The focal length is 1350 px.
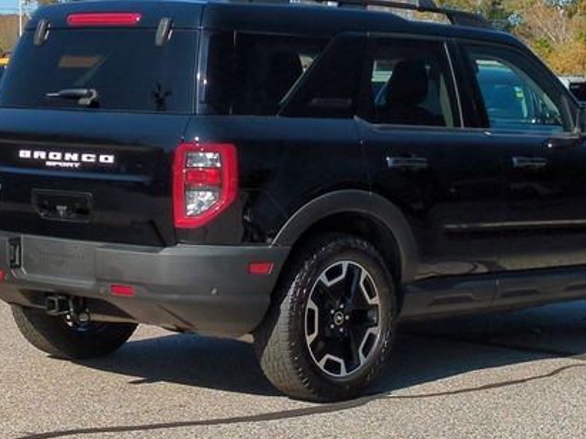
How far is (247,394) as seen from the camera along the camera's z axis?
277 inches

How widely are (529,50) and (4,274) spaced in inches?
133

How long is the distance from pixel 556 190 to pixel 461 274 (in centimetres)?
91

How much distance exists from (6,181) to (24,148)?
22 cm

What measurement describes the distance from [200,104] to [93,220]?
79 cm

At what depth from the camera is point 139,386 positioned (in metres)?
7.20

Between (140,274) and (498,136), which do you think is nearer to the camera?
(140,274)

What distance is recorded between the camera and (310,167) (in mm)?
6587

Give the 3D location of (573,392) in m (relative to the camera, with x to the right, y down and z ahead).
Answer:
(1.50, 0.92, 7.15)

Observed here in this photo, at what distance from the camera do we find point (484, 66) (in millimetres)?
7899

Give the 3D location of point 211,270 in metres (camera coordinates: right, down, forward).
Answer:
(-0.38, 0.23, 6.30)

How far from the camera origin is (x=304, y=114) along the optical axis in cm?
672

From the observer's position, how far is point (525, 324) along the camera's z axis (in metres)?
9.39

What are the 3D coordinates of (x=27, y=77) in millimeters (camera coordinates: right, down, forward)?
(-1397, -748, 7193)

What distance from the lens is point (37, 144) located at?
685 cm

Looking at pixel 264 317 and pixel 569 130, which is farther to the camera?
pixel 569 130

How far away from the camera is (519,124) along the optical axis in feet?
25.9

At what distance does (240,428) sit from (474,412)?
47.2 inches

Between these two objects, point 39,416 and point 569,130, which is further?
point 569,130

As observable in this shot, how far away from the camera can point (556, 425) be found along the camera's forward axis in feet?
21.1

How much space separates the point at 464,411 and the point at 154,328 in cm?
295
